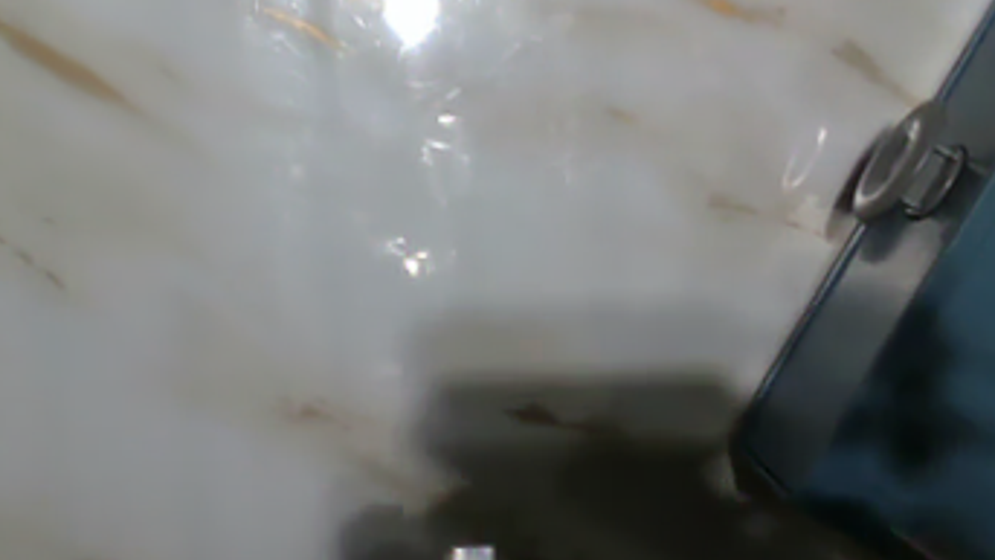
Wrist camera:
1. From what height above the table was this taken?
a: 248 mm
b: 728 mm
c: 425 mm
c: 425 mm
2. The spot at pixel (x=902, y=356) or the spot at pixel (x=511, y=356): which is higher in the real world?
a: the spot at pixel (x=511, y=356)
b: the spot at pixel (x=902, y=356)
b: the spot at pixel (x=902, y=356)
